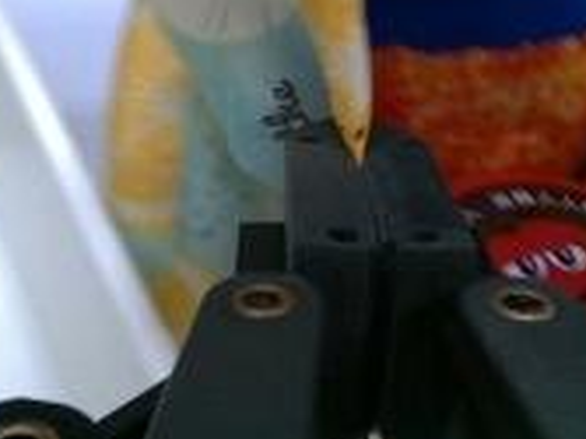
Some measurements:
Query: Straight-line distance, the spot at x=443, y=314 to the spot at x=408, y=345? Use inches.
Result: roughly 0.2 inches
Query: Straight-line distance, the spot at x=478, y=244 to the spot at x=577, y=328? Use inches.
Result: roughly 0.7 inches
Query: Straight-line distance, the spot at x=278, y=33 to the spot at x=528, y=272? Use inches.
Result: roughly 2.5 inches
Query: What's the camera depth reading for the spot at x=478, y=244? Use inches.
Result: roughly 3.4 inches
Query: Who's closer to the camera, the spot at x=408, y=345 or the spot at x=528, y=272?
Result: the spot at x=408, y=345
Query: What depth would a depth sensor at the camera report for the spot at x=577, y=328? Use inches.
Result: roughly 2.8 inches
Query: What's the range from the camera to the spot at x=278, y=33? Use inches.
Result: roughly 4.1 inches
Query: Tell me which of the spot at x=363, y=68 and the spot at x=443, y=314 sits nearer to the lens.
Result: the spot at x=443, y=314
